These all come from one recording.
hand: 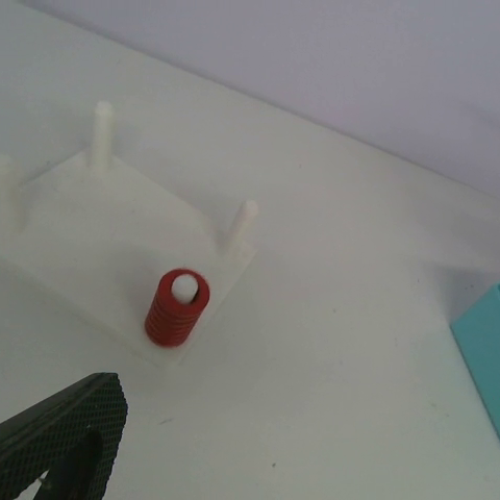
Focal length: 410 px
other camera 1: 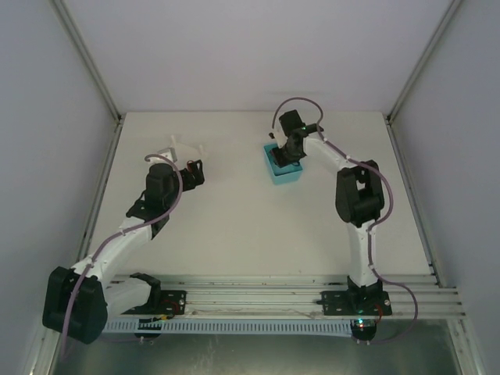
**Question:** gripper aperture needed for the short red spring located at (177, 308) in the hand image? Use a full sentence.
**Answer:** From the image, the width of the short red spring located at (177, 308) in the hand image is estimated at 27 millimeters.

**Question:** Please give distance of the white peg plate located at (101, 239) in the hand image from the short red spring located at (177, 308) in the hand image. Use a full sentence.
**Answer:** The 3D distance between the white peg plate located at (101, 239) in the hand image and the short red spring located at (177, 308) in the hand image comes to 103 millimeters.

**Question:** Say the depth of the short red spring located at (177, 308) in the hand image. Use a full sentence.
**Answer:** The short red spring located at (177, 308) in the hand image is at a depth of 226 millimeters.

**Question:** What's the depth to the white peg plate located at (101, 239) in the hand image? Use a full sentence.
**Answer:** The picture puts the white peg plate located at (101, 239) in the hand image at a depth of 286 millimeters.

